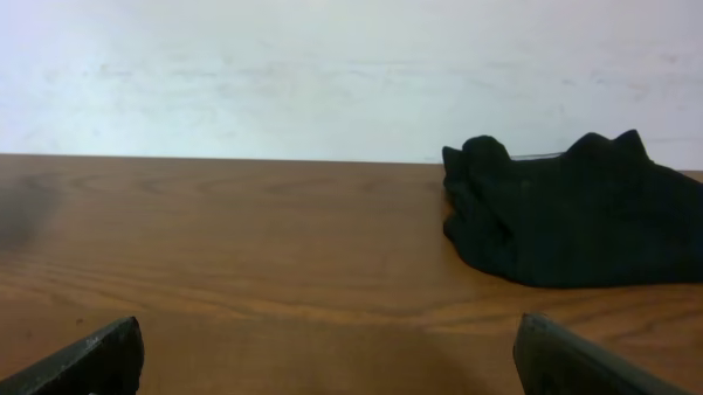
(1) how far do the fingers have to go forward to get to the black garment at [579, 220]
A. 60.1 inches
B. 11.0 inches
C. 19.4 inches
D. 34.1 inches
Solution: B.
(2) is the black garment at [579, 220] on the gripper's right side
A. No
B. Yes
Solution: B.
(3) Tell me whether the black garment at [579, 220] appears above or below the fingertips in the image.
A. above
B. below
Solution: A.
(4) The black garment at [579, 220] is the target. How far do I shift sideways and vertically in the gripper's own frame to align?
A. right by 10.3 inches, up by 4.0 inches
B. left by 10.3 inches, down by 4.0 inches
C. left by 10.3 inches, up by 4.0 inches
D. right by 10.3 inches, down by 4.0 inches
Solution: D.
